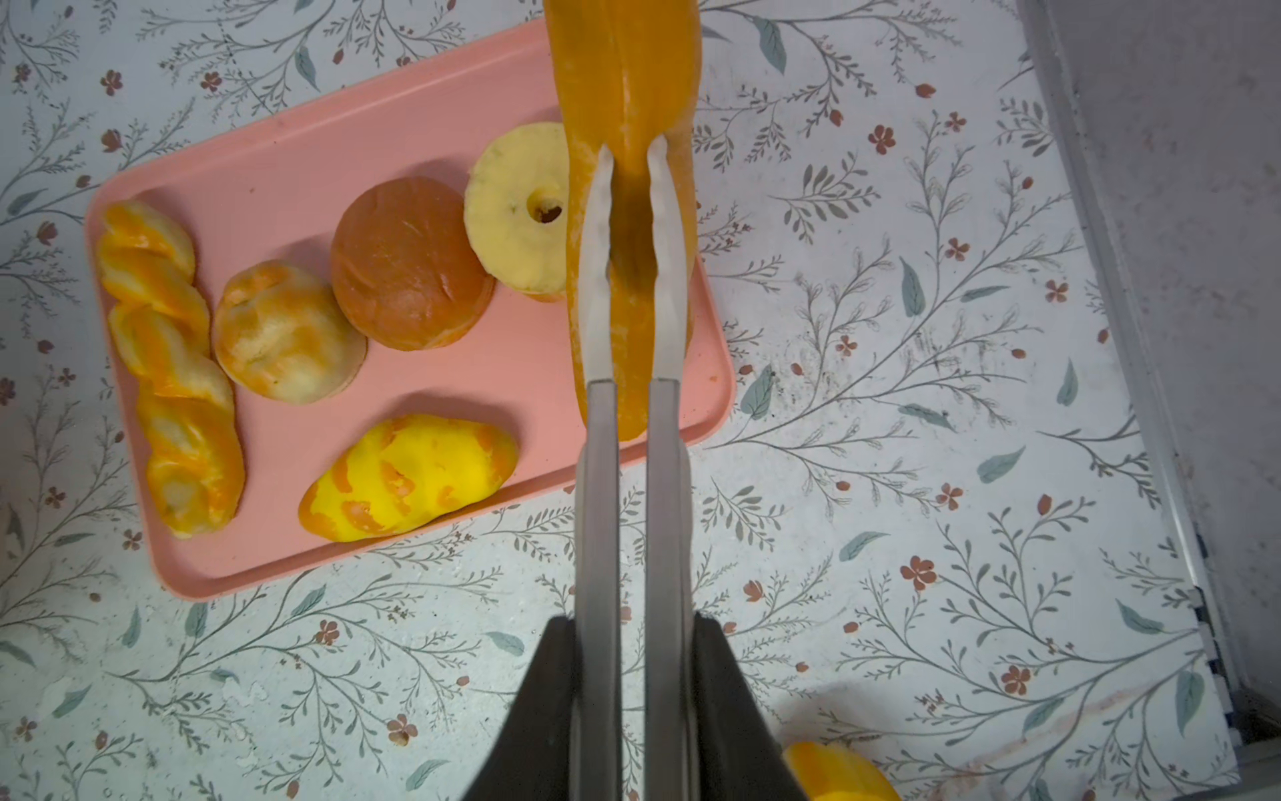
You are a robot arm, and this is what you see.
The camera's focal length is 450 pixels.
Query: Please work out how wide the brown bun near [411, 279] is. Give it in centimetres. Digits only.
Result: 7.8
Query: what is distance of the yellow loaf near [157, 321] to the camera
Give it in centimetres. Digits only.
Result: 27.1
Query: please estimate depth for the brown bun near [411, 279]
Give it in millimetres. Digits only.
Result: 245
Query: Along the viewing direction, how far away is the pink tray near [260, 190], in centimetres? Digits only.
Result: 30.0
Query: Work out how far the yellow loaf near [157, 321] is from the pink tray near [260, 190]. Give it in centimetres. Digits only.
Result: 9.9
